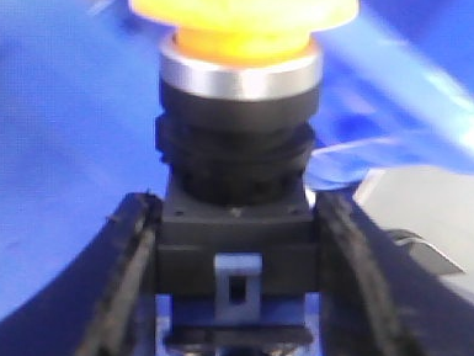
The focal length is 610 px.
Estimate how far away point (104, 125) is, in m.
0.288
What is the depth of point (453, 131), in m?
0.168
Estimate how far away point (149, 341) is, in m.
0.106
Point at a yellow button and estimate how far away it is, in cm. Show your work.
Position in the image: (239, 12)
Edge pixels: (134, 12), (357, 12)
Apparent size = 357 - 134 = 223 px
Actual size ≈ 3.9 cm
Distance from the camera = focal length * actual size / apparent size = 610 * 3.9 / 223 = 10.7 cm
